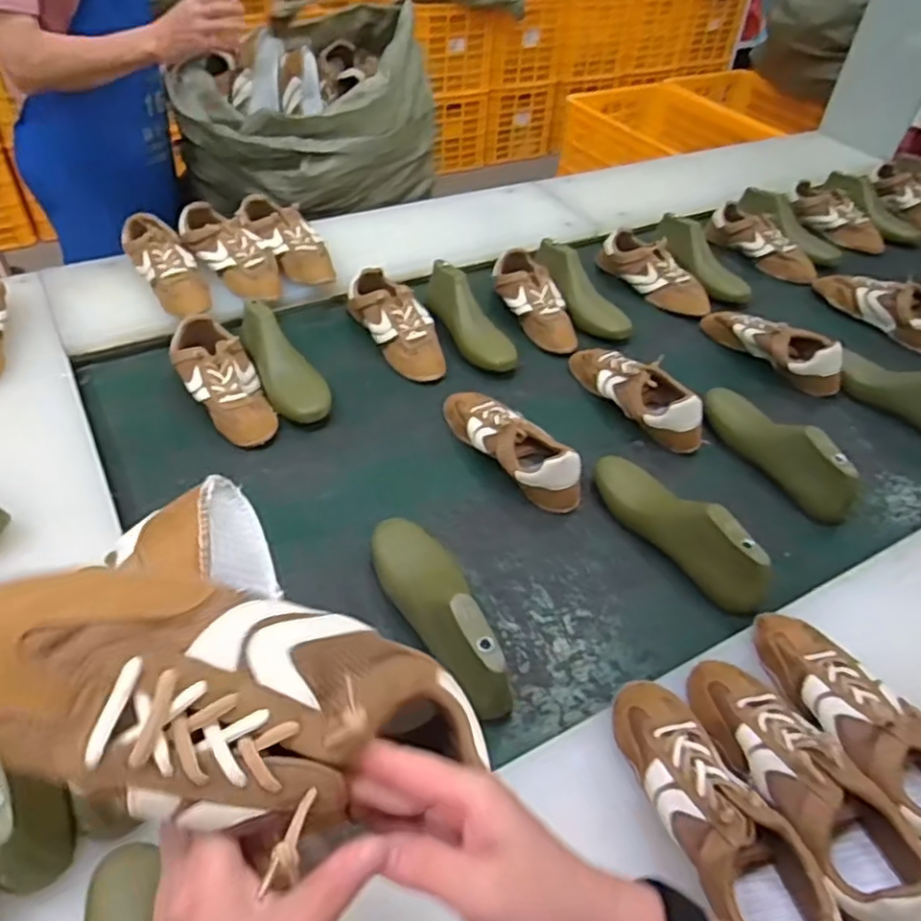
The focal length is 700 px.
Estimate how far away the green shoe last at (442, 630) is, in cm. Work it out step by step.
Edges: (378, 524), (513, 701)
Physical size parallel to the image plane: about 24.1 cm
Apparent size = sqrt((513 - 378)^2 + (701 - 524)^2) = 223 px
Distance from the camera = focal length * physical size / apparent size = 700 * 24.1 / 223 = 75.7 cm
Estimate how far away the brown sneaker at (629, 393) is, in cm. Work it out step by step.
Edges: (575, 352), (700, 446)
Physical size parallel to the image plane: about 23.7 cm
Apparent size = sqrt((700 - 575)^2 + (446 - 352)^2) = 156 px
Distance from the camera = focal length * physical size / apparent size = 700 * 23.7 / 156 = 106.3 cm
